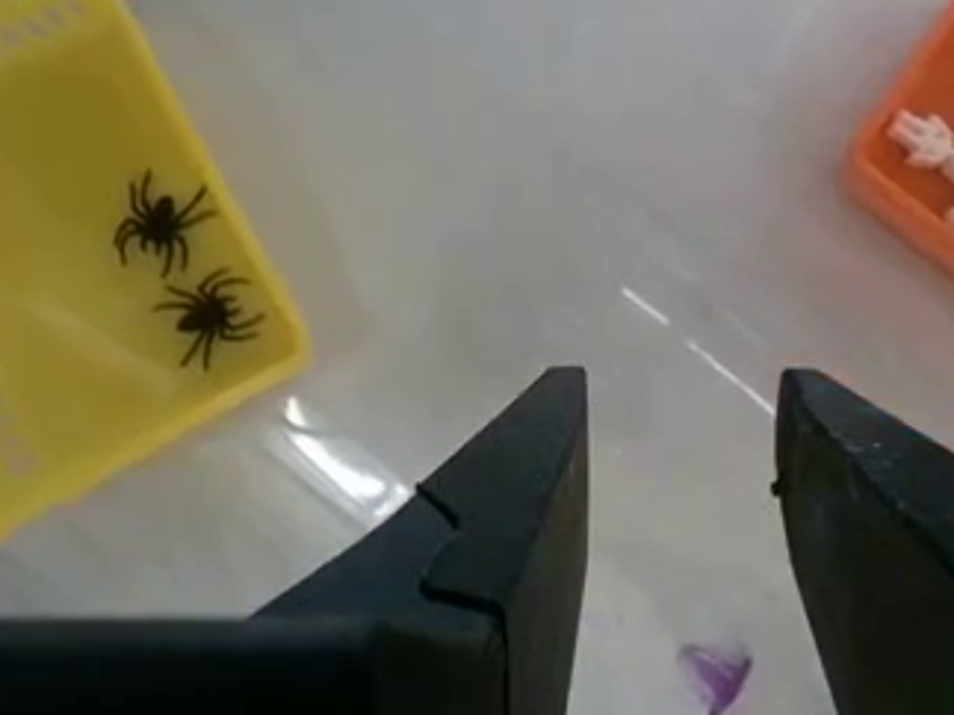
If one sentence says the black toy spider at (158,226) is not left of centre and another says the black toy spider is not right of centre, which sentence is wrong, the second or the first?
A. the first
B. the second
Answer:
A.
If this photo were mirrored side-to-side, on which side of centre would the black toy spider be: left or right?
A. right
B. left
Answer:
A.
